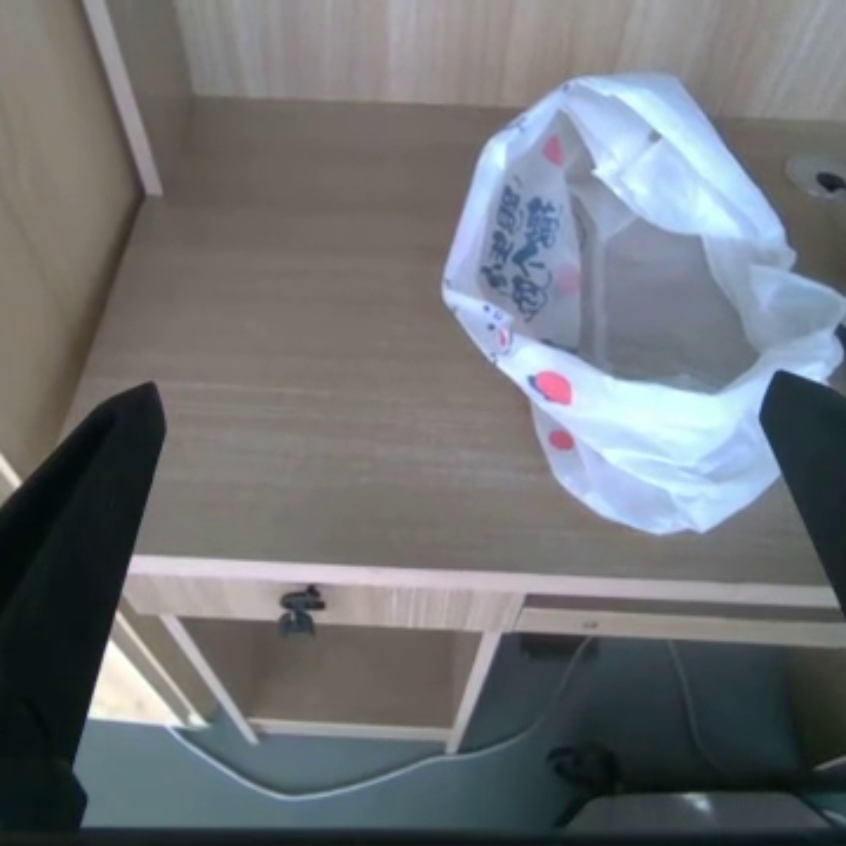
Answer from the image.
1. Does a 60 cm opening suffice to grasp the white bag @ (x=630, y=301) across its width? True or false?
True
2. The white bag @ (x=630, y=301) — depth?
59.3 cm
